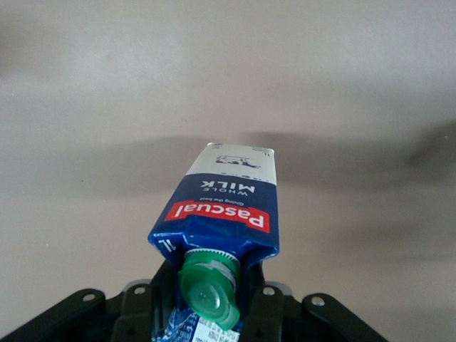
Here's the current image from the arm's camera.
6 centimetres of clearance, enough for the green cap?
Yep

